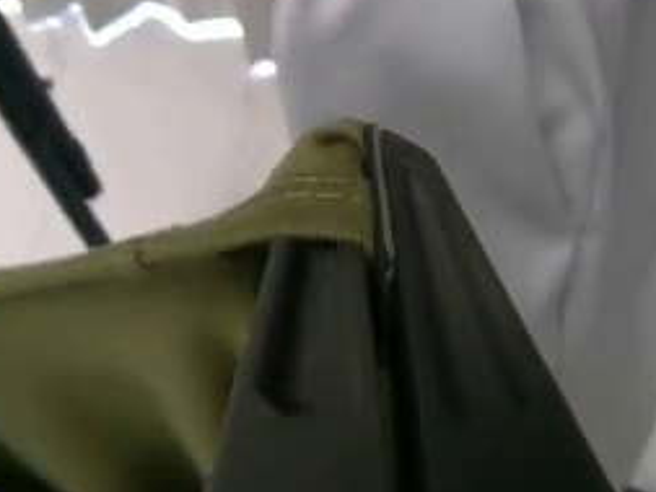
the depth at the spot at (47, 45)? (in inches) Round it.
65 inches
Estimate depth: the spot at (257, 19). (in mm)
1428 millimetres
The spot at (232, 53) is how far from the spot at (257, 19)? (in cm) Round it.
14 centimetres
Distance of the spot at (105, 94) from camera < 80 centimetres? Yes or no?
No
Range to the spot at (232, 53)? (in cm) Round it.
155 centimetres
